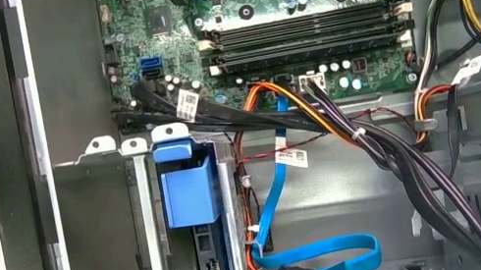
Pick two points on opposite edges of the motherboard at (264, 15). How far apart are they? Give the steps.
True span: about 24.6 cm
Opposite edges: (100, 19), (410, 13)
Span in the image = sqrt((410 - 100)^2 + (19 - 13)^2) = 310 px
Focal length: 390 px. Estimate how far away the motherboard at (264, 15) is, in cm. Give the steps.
Depth = focal length * true span / span in the image = 390 * 24.6 / 310 = 30.9 cm
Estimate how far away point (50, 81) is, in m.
0.219
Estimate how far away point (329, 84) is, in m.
0.307
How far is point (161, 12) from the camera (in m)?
0.317
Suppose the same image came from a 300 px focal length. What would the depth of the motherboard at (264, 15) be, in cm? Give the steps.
Depth = focal length * true span / span in the image = 300 * 24.6 / 310 = 23.8 cm
